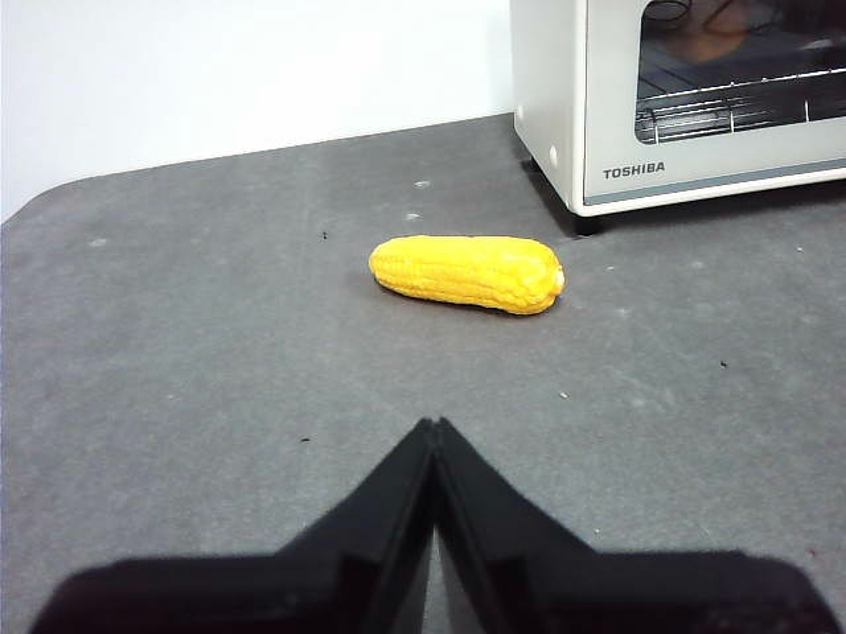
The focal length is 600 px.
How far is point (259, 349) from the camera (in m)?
0.371
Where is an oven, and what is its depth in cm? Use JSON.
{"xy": [688, 99], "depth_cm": 37.6}
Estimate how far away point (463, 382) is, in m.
0.321
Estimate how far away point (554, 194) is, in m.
0.514
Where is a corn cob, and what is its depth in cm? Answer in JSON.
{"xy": [467, 272], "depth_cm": 35.9}
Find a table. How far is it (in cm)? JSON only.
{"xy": [197, 345], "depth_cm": 38.3}
